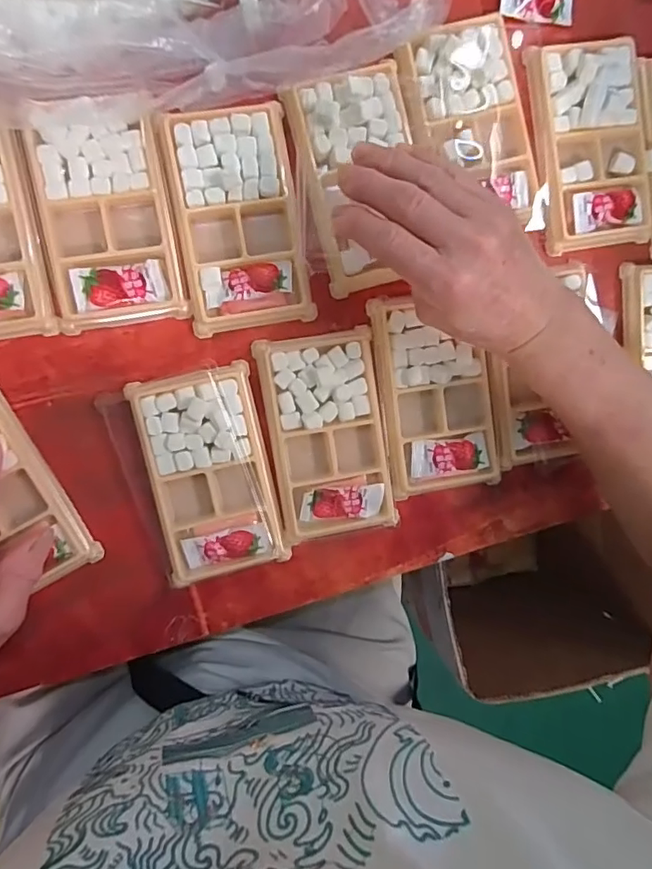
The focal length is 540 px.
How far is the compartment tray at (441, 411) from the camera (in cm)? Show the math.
Edge pixels: (410, 298), (438, 490)
True size: about 13.4 cm
Size in pixels = sqrt((438 - 410)^2 + (490 - 298)^2) = 194 px
Depth = focal length * true size / size in pixels = 540 * 13.4 / 194 = 37.3 cm
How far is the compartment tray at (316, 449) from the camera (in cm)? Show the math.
Edge pixels: (309, 336), (339, 534)
True size: about 13.5 cm
Size in pixels = sqrt((339 - 309)^2 + (534 - 336)^2) = 200 px
Depth = focal length * true size / size in pixels = 540 * 13.5 / 200 = 36.5 cm
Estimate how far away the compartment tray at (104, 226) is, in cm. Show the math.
Edge pixels: (85, 127), (125, 325)
True size: about 12.5 cm
Size in pixels = sqrt((125 - 85)^2 + (325 - 127)^2) = 202 px
Depth = focal length * true size / size in pixels = 540 * 12.5 / 202 = 33.4 cm
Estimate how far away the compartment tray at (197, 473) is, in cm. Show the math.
Edge pixels: (184, 374), (233, 571)
True size: about 13.4 cm
Size in pixels = sqrt((233 - 184)^2 + (571 - 374)^2) = 203 px
Depth = focal length * true size / size in pixels = 540 * 13.4 / 203 = 35.6 cm
